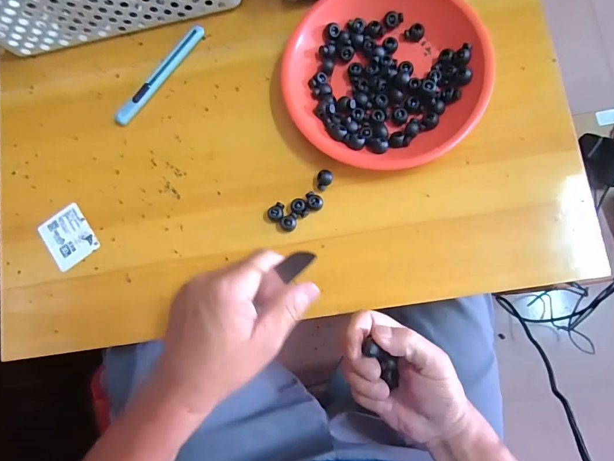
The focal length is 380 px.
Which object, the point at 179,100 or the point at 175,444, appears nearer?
the point at 175,444

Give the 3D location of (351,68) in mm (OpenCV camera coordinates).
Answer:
(46, -163, 393)

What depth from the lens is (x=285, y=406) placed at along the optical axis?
1.493ft

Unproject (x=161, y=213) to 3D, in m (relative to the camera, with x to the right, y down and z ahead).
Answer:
(-0.150, -0.016, 0.404)

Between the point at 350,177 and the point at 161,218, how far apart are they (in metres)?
0.199

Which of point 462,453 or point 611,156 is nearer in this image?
point 462,453

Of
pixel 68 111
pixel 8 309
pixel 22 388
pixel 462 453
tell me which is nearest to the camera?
pixel 462 453

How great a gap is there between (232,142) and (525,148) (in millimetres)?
292

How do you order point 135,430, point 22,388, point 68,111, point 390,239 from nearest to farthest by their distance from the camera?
1. point 135,430
2. point 390,239
3. point 68,111
4. point 22,388

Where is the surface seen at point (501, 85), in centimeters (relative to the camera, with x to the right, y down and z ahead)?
(19.1, -14.1, 37.1)

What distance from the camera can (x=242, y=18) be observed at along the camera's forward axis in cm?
43.9

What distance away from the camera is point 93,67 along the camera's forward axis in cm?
45.3

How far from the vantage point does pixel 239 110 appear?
416 millimetres

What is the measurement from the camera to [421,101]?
0.377 m

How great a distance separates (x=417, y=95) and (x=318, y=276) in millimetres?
203

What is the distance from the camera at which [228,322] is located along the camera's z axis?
26.6 centimetres

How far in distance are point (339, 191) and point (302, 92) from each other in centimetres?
10.6

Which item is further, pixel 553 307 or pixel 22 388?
pixel 553 307

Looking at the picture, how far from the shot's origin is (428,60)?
39.2 centimetres

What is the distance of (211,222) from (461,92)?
27.7 cm

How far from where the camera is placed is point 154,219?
40.4 centimetres

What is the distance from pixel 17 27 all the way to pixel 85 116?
0.322 ft

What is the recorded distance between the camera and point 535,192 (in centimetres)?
35.0
